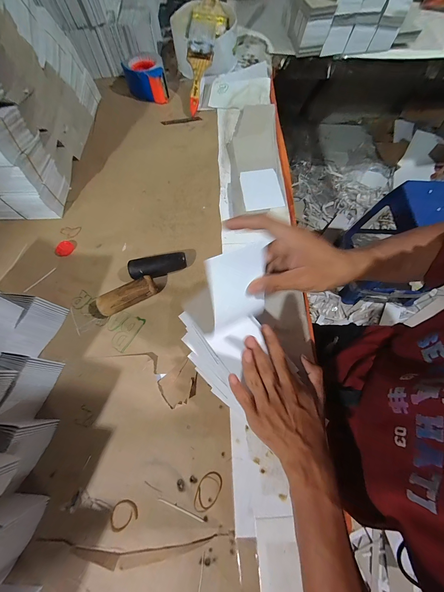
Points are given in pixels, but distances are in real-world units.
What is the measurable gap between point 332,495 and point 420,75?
1398 millimetres

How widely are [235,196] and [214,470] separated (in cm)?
50.0

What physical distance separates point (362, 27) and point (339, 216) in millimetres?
793

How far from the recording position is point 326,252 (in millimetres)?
271

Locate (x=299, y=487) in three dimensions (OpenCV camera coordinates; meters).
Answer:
(0.093, 0.230, 0.283)

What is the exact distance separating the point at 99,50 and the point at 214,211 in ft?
2.002

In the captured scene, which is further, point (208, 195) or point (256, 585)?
point (208, 195)

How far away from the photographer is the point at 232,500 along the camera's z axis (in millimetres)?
319

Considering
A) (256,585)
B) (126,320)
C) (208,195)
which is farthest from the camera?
(208,195)

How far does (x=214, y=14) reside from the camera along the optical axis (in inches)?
25.30

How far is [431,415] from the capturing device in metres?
0.237

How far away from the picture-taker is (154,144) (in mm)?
594

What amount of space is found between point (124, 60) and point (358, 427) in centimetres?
104.8

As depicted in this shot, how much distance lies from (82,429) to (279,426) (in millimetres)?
291

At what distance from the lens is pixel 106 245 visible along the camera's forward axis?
1.579 ft

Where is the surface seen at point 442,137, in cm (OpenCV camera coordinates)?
(144.6, -104.0, 154.4)

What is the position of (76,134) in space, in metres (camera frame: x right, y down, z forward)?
(-0.356, -0.393, 0.576)

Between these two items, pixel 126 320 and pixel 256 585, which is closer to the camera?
pixel 256 585

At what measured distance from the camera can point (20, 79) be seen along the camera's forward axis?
1.367ft

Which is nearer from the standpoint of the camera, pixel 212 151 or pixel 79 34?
pixel 212 151

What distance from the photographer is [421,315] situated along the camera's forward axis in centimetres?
113.8

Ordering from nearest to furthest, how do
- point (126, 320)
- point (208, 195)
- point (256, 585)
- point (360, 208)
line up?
point (256, 585), point (126, 320), point (208, 195), point (360, 208)

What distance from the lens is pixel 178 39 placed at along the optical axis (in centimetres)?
65.6
